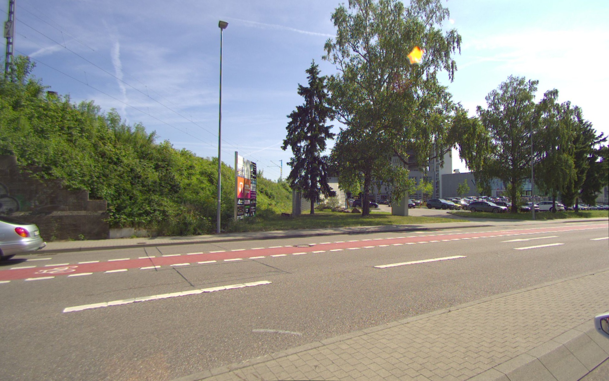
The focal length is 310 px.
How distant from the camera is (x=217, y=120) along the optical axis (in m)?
15.6

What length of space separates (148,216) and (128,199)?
1119mm

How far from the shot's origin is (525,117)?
105ft

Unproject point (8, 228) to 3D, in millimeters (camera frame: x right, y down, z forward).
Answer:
(-7926, 914, 8303)

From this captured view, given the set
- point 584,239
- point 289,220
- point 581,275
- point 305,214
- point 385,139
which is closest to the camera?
point 581,275

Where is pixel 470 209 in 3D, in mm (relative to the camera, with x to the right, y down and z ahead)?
(19930, 1925, 37935)

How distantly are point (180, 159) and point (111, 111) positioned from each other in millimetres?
5962

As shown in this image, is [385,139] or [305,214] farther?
[305,214]

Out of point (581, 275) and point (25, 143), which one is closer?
point (581, 275)

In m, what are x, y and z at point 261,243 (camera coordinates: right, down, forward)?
(-1.72, 1.86, 11.86)

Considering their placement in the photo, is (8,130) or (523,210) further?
(523,210)

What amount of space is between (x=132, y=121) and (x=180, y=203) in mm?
11896

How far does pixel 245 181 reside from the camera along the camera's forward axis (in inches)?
748

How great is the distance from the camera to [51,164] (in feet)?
41.8

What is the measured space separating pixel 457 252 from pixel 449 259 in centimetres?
143

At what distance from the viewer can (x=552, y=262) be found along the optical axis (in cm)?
751

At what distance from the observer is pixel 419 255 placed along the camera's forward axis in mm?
8773

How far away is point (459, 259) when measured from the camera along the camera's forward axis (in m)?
7.97

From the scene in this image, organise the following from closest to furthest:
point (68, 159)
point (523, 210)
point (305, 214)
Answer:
point (68, 159), point (305, 214), point (523, 210)

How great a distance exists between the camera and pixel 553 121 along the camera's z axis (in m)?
32.6

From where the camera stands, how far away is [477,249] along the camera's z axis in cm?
967

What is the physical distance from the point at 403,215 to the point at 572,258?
1837 cm

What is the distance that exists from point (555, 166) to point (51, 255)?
41.5m
